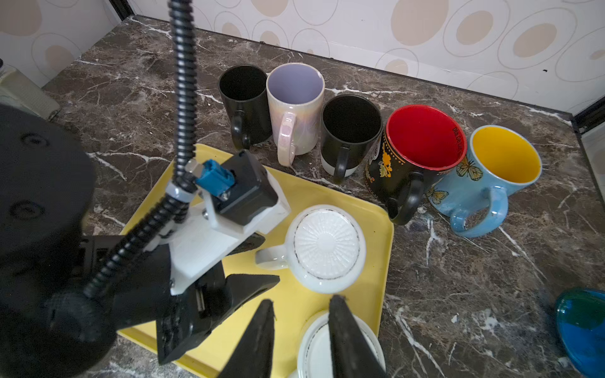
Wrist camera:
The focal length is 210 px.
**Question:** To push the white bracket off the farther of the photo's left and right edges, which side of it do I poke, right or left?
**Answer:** left

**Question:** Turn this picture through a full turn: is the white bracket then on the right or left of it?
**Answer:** left

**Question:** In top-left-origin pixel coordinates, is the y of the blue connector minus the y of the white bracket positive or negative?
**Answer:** negative

